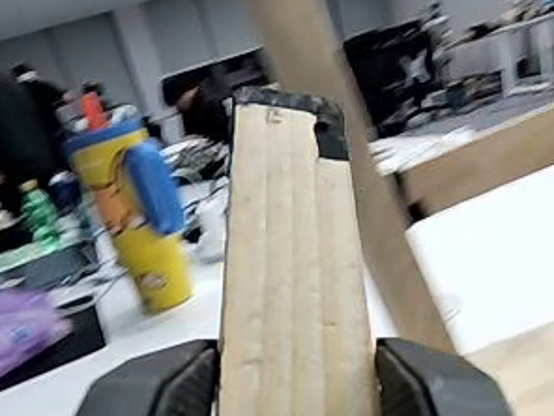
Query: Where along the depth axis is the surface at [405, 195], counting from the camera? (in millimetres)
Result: Roughly 243 millimetres
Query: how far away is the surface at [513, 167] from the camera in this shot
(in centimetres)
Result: Roughly 25.1 centimetres
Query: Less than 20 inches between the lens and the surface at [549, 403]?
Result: Yes
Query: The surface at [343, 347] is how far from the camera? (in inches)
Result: Roughly 3.9 inches
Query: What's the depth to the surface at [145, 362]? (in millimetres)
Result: Roughly 84 millimetres
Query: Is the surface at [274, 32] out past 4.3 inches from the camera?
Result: Yes
